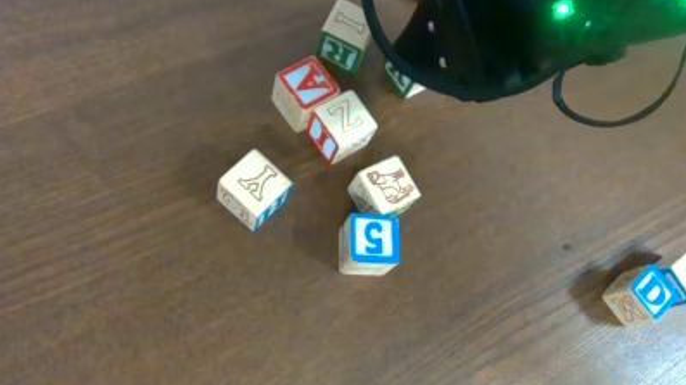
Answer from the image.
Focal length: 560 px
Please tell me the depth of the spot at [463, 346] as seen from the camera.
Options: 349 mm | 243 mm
349 mm
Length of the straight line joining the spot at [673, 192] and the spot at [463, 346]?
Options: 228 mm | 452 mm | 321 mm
228 mm
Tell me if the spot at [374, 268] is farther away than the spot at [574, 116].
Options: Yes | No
No
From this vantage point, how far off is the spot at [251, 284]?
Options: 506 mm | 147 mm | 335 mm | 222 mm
335 mm
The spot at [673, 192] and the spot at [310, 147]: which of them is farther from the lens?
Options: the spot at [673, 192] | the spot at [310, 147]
the spot at [673, 192]
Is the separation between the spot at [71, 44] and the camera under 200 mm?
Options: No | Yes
No
